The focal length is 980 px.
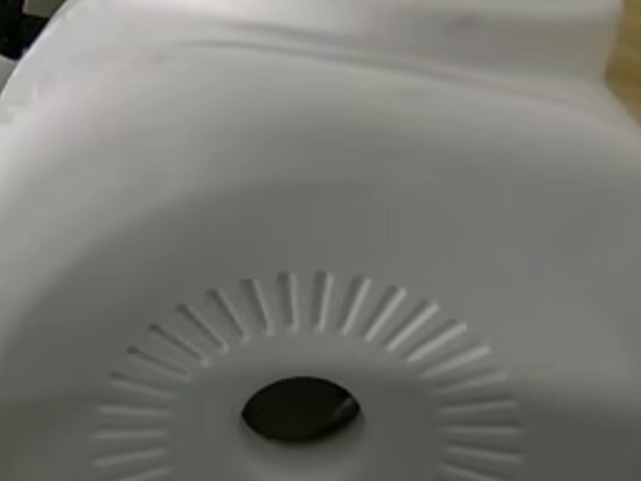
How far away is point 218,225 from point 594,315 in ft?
0.08

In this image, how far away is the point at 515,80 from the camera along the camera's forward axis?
65mm

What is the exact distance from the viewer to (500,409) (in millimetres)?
70

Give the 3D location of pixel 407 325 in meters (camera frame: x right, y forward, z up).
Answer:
(0.006, 0.067, -0.006)

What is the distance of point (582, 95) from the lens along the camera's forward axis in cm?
6.7

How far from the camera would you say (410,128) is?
6.1cm

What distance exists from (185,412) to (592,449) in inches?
1.11

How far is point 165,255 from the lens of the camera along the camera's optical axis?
0.06 meters

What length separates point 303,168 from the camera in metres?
0.06

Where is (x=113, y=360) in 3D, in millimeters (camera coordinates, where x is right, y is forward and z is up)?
(-14, 65, -8)

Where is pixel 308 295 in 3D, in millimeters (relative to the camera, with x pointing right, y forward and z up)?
(-1, 65, -4)

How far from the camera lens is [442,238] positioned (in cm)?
6.4

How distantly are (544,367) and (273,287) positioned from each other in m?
0.02

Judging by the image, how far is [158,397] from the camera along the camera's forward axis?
0.220 ft

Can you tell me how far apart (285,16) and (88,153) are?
0.01 metres

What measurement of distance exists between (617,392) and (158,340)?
0.03m

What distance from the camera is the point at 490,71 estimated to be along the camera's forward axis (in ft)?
0.21
